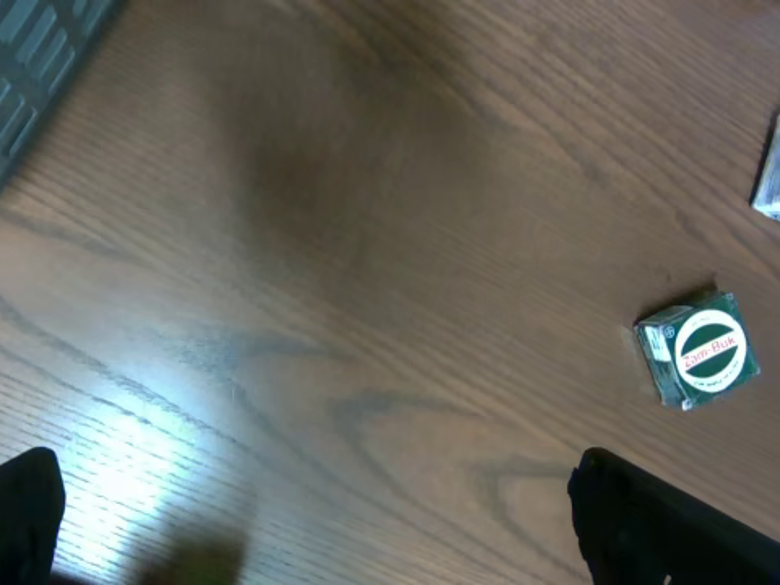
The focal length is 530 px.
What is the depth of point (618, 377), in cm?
37.1
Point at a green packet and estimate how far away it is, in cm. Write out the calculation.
Position in the image: (693, 338)
Edges: (651, 368), (747, 333)
Span in the image = sqrt((747 - 651)^2 + (368 - 333)^2) = 102 px
Physical span: about 7.1 cm
Depth = focal length * physical span / span in the image = 530 * 7.1 / 102 = 36.9 cm
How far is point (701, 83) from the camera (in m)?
0.38
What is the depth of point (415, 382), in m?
0.35
